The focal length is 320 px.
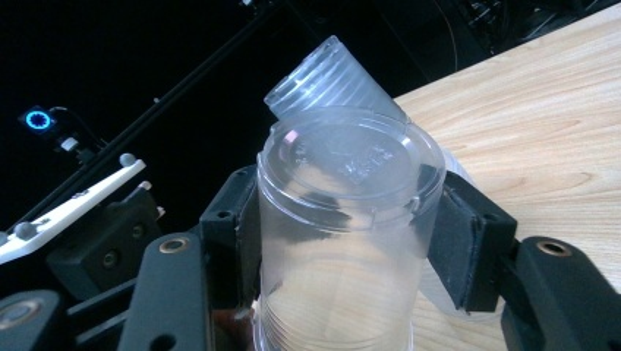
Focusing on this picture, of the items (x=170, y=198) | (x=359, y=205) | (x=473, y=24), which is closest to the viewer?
(x=359, y=205)

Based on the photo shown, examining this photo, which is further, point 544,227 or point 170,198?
point 170,198

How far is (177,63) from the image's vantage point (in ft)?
3.825

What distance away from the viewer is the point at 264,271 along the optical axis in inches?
3.97

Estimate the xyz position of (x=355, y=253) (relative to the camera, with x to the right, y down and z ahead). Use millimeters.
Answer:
(12, 21, 86)

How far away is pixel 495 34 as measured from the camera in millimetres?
1585

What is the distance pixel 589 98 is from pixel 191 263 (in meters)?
0.337

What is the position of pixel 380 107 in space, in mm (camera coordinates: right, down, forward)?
(35, -33, 158)

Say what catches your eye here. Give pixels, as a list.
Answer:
- single clear plastic cup [344, 220]

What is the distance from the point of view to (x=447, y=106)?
0.435m

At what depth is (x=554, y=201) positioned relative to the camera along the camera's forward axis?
21.9 cm

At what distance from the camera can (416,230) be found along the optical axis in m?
0.088

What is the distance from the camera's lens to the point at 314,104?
0.492ft

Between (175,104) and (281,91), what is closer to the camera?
(281,91)

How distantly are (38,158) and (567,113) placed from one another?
1310 mm

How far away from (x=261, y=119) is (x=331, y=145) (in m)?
1.155

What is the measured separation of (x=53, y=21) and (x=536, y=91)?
1319mm

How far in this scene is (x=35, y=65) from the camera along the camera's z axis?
994mm
